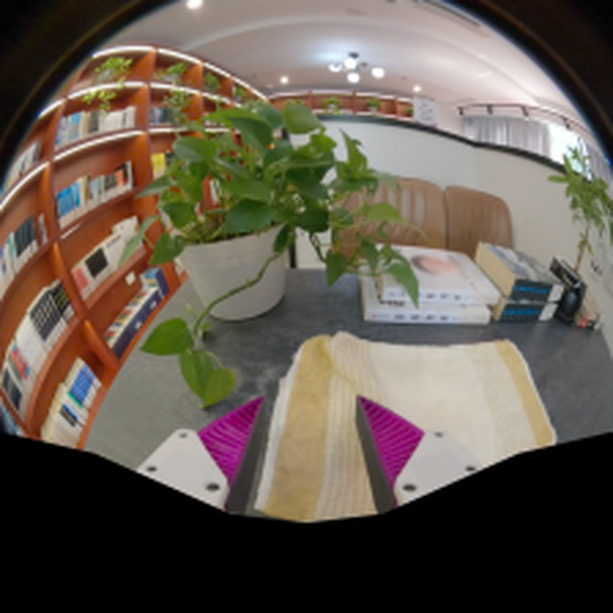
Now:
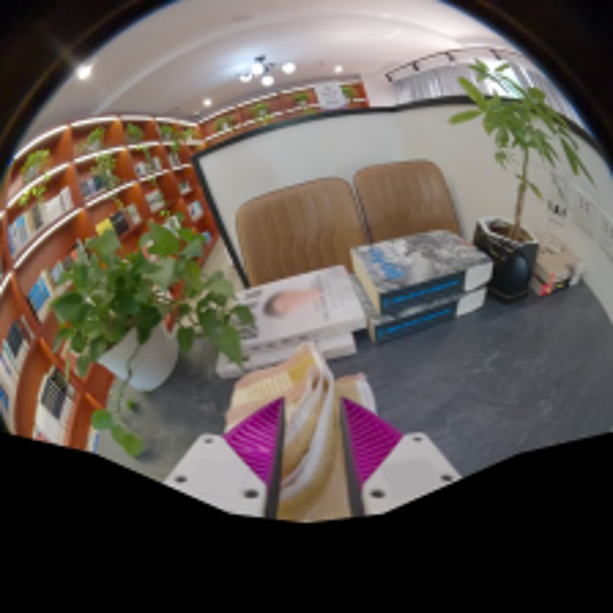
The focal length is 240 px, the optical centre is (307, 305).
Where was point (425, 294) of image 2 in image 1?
[533, 292]
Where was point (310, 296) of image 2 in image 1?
[452, 267]
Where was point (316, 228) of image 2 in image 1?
[408, 221]
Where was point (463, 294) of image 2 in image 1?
[546, 303]
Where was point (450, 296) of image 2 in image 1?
[541, 301]
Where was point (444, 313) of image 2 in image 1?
[535, 313]
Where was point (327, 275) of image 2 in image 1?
[456, 256]
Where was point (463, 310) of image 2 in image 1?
[543, 317]
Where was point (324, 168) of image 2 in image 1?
[404, 173]
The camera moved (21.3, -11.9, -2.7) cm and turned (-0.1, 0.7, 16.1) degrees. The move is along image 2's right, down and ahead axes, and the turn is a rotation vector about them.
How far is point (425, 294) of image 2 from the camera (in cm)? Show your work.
Same point in image 1: (533, 292)
Lens distortion: too large to triangulate
Depth by eye: about 30.0 cm
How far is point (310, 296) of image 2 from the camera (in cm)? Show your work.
Same point in image 1: (452, 267)
Lens distortion: too large to triangulate
Depth by eye: about 38.5 cm
